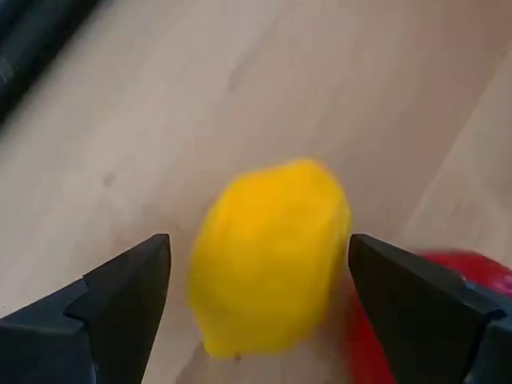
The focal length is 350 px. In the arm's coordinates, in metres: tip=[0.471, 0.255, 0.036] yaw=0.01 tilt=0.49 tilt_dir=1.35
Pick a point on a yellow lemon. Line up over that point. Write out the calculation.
Yellow lemon: at (268, 252)
Going straight down, the gripper lands at: (262, 255)
Error right in the picture ≈ 0.000 m
Error up in the picture ≈ 0.002 m
Picture right, in the arm's axes = (cos(yaw), sin(yaw)) = (cos(0.01), sin(0.01)) = (1.000, 0.010)
Picture up, in the arm's axes = (-sin(yaw), cos(yaw)) = (-0.010, 1.000)
Move = error right × picture right + error up × picture up = 0.000 × (1.000, 0.010) + 0.002 × (-0.010, 1.000) = (0.000, 0.002) m
New position = tip + move = (0.471, 0.255) + (0.000, 0.002) = (0.471, 0.257) m
Length of the move = √(0.000² + 0.002²) = 0.002 m
Lined up before moving (within 0.02 m)? 0.002 < 0.02, so yes
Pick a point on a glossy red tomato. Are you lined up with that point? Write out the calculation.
Glossy red tomato: at (479, 268)
Going straight down, the gripper lands at: (262, 255)
Error right in the picture ≈ 0.075 m
Error up in the picture ≈ -0.005 m
Picture right, in the arm's axes = (cos(yaw), sin(yaw)) = (cos(0.01), sin(0.01)) = (1.000, 0.010)
Picture up, in the arm's axes = (-sin(yaw), cos(yaw)) = (-0.010, 1.000)
Move = error right × picture right + error up × picture up = 0.075 × (1.000, 0.010) + (-0.005) × (-0.010, 1.000) = (0.075, -0.004) m
New position = tip + move = (0.471, 0.255) + (0.075, -0.004) = (0.546, 0.251) m
Length of the move = √(0.075² + (-0.004)²) = 0.075 m
Lined up (within 0.02 m)? 0.075 ≥ 0.02, so no
